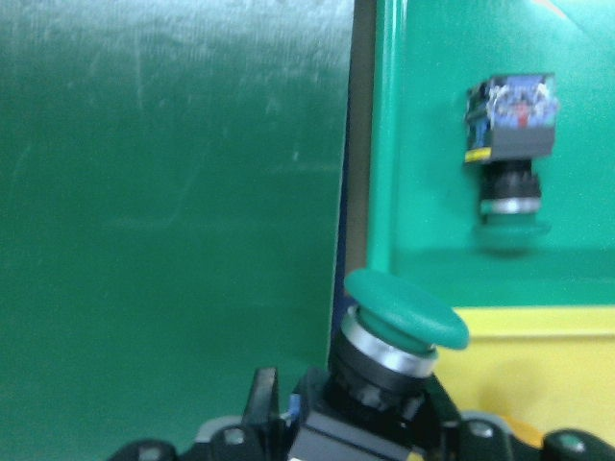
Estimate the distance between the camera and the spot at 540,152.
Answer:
22.3 centimeters.
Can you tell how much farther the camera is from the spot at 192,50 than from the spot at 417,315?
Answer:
Looks like 3.3 centimeters.
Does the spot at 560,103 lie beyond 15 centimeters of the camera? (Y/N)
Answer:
Y
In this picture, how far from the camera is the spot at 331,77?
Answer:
Depth: 16.8 centimeters.
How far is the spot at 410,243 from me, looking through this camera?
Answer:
It's 25.1 centimeters away.
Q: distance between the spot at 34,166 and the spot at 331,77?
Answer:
I'd say 11.3 centimeters.
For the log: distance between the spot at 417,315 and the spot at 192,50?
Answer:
I get 12.1 centimeters.
